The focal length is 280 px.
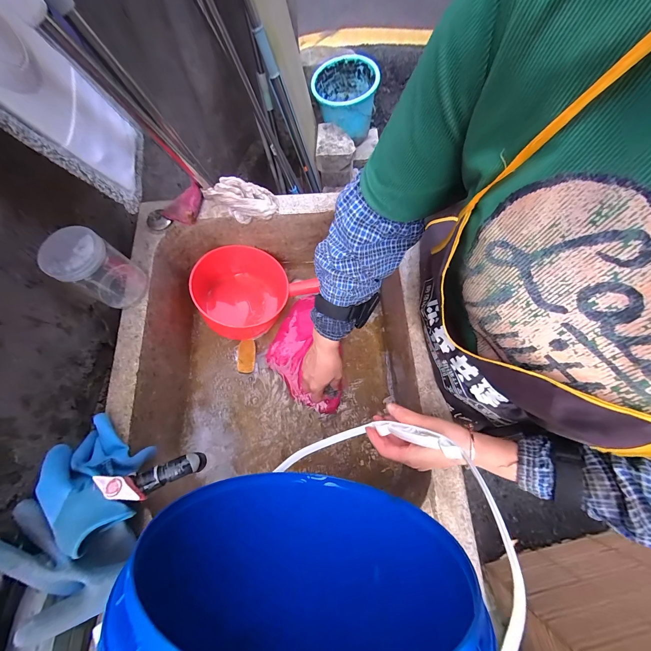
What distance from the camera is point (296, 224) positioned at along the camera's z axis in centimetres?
58.8

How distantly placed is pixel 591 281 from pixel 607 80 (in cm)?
9.8

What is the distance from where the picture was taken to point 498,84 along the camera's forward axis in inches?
6.43

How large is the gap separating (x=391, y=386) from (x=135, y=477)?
47.1 centimetres

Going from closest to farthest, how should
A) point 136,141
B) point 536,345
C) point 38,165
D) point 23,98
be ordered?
point 536,345, point 23,98, point 38,165, point 136,141

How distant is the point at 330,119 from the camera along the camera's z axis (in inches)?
57.49

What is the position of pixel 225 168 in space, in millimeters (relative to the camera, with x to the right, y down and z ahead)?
(-389, -608, 1097)

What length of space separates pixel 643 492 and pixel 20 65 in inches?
28.74

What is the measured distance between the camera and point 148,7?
0.642 metres

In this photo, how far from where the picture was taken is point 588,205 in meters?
0.155

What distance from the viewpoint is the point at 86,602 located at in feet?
1.011

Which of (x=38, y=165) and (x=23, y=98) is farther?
(x=38, y=165)

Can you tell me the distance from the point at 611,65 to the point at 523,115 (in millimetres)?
36

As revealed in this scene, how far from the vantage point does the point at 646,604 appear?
2.355ft

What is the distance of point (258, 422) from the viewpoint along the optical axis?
24.11 inches

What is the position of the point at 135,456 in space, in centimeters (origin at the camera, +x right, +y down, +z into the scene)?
(-28.4, 19.6, 42.1)

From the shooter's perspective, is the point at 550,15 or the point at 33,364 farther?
the point at 33,364

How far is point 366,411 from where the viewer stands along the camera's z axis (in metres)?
0.611

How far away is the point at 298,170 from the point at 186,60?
1.002m

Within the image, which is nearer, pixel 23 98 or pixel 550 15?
pixel 550 15

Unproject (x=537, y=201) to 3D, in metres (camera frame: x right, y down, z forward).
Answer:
(0.127, -0.074, 0.170)

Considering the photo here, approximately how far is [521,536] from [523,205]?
1.358m

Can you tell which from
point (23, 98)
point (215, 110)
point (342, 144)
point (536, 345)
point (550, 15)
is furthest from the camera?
point (342, 144)
